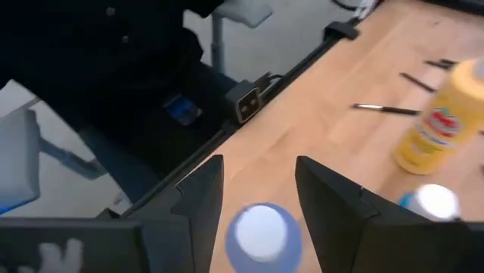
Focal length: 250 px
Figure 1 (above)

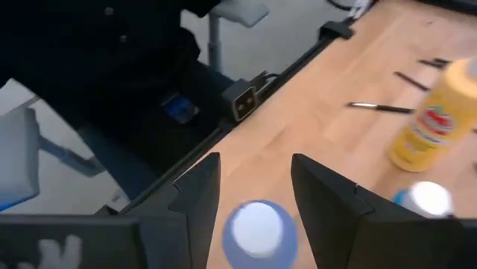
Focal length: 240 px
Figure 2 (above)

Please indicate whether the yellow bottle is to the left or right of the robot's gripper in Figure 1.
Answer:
Right.
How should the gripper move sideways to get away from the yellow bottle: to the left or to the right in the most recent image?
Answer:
Left.
